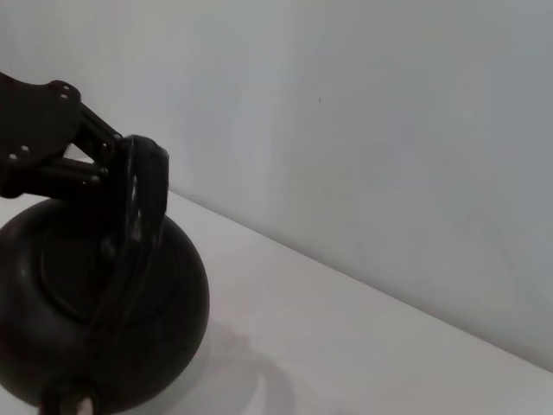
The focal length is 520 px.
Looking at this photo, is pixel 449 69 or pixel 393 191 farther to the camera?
pixel 393 191

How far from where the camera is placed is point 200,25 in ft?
1.76

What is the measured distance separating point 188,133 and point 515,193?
0.38 m

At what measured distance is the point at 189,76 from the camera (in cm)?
57.7

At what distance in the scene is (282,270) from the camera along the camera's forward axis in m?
0.51

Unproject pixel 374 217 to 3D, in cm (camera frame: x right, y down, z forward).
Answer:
(8.0, 0.7, 45.5)

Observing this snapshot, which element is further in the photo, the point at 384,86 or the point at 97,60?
the point at 97,60

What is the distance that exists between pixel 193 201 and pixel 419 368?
1.234 feet

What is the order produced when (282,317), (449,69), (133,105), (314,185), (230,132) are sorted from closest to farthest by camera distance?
(449,69) < (282,317) < (314,185) < (230,132) < (133,105)

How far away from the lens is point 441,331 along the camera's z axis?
1.365 feet

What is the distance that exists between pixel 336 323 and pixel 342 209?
108 mm

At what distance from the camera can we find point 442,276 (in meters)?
0.43

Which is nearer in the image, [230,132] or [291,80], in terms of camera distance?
[291,80]

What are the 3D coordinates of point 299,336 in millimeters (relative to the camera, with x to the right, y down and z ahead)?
(13, 100, 408)

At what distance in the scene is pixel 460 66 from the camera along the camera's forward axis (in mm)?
360

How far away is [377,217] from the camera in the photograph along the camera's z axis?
0.45m

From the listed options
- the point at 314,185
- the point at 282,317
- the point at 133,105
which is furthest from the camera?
the point at 133,105

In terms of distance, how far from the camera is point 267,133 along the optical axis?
20.42 inches

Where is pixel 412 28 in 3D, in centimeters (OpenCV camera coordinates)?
(9.3, -12.8, 37.5)

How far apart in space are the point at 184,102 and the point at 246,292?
251 mm

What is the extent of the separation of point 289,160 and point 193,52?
165mm

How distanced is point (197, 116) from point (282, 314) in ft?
0.87

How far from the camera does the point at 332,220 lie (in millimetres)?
493
